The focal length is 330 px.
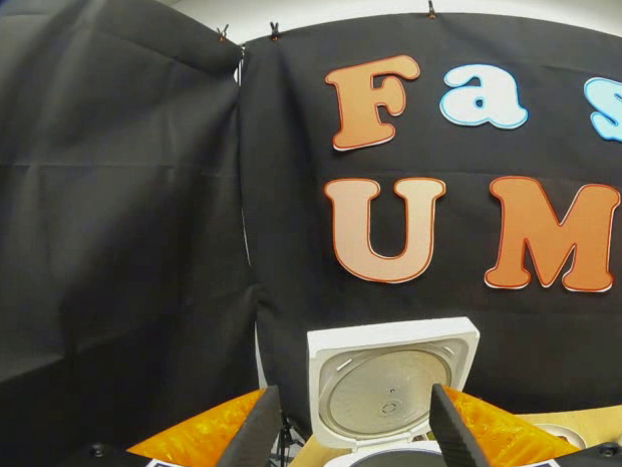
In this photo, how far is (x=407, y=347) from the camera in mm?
319

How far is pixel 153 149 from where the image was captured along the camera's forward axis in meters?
0.705

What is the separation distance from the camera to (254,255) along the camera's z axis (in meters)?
0.971

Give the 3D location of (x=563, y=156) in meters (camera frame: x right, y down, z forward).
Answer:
(0.620, -0.241, 0.602)

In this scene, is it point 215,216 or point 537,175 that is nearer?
point 537,175

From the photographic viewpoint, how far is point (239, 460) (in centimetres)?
8.5

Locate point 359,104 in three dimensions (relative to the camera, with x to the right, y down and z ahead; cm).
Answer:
(12.4, -41.3, 83.1)

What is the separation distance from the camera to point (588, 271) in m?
0.568

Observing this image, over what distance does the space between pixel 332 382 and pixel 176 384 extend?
57.4 cm

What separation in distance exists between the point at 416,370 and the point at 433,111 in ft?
2.351

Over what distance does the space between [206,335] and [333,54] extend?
39.77 inches

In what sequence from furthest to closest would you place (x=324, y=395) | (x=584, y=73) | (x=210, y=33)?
(x=210, y=33) > (x=584, y=73) > (x=324, y=395)

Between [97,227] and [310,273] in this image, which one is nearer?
[97,227]

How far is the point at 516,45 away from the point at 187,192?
1042mm

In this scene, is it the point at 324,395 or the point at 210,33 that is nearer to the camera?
the point at 324,395

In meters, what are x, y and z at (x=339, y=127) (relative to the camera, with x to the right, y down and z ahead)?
(0.072, -0.340, 0.855)

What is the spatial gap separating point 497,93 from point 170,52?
922mm

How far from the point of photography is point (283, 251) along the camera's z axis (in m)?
0.939

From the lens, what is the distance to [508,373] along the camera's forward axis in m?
0.638

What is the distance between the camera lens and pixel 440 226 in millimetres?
735

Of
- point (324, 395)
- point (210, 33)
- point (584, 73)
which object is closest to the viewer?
point (324, 395)

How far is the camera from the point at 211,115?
2.917 feet

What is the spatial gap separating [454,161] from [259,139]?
0.588 meters
